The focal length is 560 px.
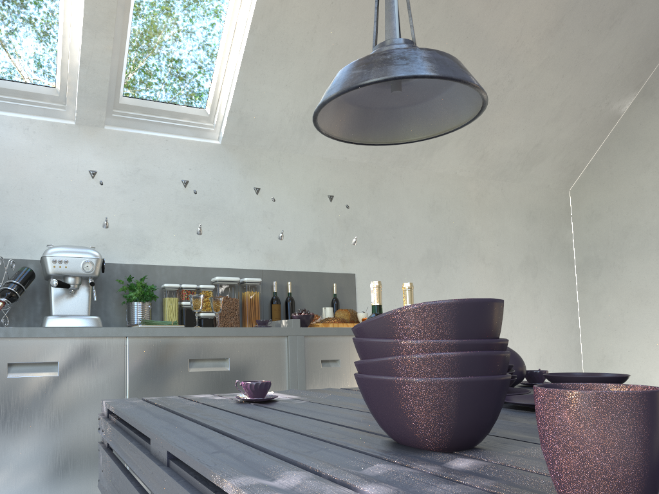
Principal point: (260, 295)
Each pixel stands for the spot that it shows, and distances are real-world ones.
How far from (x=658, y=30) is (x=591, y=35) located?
0.63m

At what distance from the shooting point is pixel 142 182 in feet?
12.2

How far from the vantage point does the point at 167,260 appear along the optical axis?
373 cm

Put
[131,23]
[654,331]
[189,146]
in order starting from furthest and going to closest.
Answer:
[654,331] > [189,146] > [131,23]

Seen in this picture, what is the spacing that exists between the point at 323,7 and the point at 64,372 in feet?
8.82

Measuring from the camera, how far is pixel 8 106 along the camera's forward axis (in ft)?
11.4

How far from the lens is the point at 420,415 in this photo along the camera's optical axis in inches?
29.8

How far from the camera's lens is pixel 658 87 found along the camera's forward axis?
4.57 m

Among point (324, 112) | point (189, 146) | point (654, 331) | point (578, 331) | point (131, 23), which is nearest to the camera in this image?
point (324, 112)

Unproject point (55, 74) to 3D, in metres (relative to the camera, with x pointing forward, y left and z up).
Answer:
(3.52, 1.26, 1.38)

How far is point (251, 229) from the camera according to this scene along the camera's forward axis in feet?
13.1

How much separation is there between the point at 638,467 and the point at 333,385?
310 centimetres

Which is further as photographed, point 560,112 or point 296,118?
point 560,112

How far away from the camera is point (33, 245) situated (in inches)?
135

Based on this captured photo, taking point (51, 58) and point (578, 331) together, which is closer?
point (51, 58)

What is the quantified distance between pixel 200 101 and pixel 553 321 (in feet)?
11.8

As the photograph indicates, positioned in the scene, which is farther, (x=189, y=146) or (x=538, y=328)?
(x=538, y=328)

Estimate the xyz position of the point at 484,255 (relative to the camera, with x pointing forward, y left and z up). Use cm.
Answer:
(481, -192, 34)

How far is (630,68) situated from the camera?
452 centimetres

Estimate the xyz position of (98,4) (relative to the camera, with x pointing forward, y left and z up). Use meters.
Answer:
(3.16, 0.89, 1.63)

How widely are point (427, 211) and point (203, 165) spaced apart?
1.92m

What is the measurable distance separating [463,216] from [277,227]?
1.76 meters

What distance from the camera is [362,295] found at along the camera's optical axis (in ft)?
14.1
